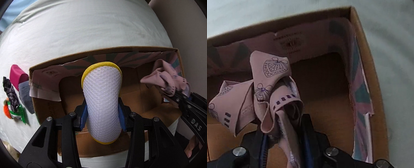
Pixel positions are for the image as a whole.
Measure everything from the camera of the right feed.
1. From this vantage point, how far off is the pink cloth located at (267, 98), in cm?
9.9 centimeters
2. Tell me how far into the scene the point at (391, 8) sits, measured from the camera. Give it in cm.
21.2 centimeters
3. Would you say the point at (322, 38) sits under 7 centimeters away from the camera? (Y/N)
N
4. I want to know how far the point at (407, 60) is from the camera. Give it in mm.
202 millimeters
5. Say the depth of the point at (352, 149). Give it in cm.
18.5 centimeters
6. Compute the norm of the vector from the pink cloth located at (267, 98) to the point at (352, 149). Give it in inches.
5.3 inches
